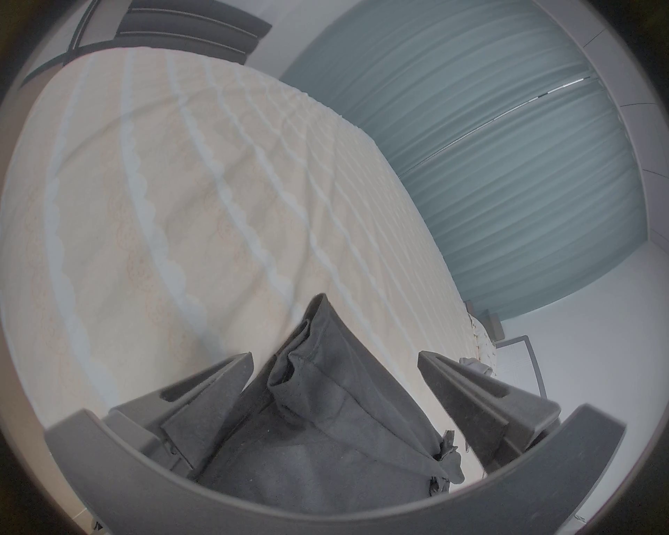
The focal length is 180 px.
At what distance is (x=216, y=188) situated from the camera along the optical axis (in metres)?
0.15

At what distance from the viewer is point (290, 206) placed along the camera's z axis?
0.701 feet

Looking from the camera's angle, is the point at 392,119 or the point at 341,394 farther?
the point at 392,119

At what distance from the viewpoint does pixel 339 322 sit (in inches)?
7.66

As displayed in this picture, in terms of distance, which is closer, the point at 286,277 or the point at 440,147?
the point at 286,277

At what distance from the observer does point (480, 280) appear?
1.35 meters

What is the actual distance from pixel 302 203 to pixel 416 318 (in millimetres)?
335

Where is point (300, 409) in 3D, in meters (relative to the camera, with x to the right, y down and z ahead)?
(-0.027, 0.113, 0.121)

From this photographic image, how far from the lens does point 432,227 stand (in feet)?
4.50

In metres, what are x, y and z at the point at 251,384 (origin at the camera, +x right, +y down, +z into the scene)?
(-0.061, 0.086, 0.112)

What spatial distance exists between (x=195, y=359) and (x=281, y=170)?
0.24 meters

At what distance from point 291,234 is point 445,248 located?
1561 mm

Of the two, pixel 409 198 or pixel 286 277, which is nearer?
pixel 286 277

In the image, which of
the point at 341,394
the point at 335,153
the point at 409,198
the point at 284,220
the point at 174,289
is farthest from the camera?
the point at 409,198

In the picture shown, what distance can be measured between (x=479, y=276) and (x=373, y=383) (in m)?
1.70

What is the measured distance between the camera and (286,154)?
25.4cm

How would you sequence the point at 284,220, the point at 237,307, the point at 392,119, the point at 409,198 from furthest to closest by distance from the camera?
1. the point at 392,119
2. the point at 409,198
3. the point at 284,220
4. the point at 237,307

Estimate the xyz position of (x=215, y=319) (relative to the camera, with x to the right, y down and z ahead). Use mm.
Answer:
(-85, 37, 114)

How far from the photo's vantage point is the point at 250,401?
0.339 feet

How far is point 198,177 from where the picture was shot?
13.5cm

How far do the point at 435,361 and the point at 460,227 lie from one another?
5.183 feet

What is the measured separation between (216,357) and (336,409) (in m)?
0.12

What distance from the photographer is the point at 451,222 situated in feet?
4.21
